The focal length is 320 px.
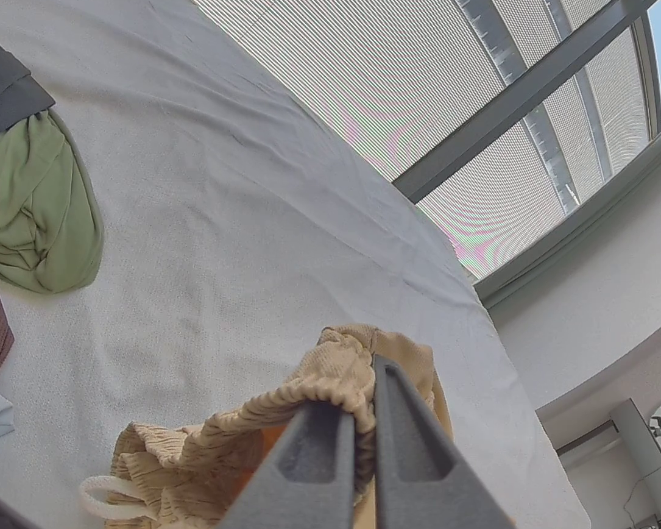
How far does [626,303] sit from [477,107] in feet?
4.752

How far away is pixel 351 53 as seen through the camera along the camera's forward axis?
3.345 feet

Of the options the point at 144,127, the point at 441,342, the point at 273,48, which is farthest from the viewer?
the point at 273,48

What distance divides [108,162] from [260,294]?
0.710 feet

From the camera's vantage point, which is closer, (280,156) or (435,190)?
(280,156)

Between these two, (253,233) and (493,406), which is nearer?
(253,233)

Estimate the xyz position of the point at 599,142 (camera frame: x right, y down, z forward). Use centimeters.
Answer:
(157.6, -64.2, 136.3)

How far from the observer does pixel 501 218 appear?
1656 mm

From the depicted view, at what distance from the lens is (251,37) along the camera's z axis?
36.02 inches

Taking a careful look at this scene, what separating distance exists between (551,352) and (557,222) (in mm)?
820

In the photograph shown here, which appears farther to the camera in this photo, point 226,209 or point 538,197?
point 538,197

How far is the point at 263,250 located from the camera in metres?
0.410

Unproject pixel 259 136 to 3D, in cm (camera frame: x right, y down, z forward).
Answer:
(-14.6, -25.0, 58.7)

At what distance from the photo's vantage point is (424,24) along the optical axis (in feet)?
3.150

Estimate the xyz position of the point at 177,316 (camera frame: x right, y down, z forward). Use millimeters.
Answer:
(-133, 49, 268)

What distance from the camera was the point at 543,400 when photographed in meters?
1.596

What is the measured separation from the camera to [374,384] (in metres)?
0.082

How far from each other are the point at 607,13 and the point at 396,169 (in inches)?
54.74

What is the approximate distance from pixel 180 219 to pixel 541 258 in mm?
2073

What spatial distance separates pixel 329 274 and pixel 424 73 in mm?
1087

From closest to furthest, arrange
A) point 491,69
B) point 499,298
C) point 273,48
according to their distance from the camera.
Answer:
1. point 273,48
2. point 491,69
3. point 499,298

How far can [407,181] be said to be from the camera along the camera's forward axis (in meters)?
1.476

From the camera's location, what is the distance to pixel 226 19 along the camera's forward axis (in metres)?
0.849
